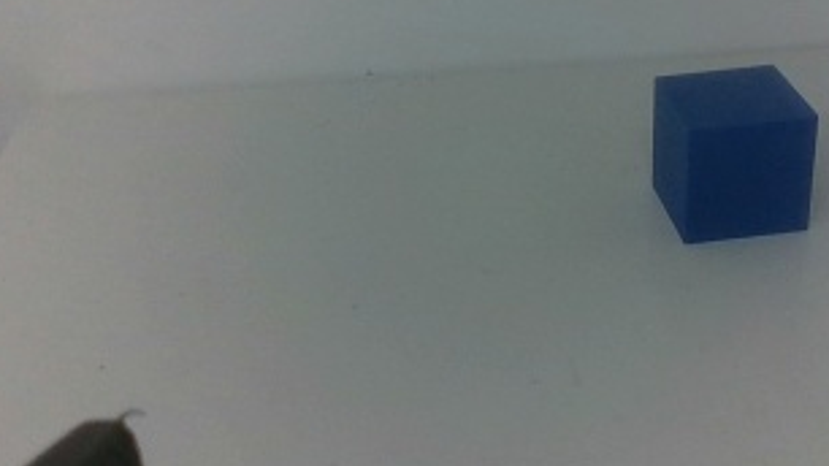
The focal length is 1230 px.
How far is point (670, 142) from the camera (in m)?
0.475
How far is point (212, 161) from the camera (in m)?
0.554
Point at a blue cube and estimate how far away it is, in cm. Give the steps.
Pixel: (738, 125)
Edges: (727, 72), (744, 237)
Apparent size = √((744 - 727)² + (237 - 72)²) = 166 px
Physical size ≈ 6.5 cm
Depth = focal length × physical size / apparent size = 1230 × 6.5 / 166 = 48.2 cm
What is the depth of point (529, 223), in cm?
49.3
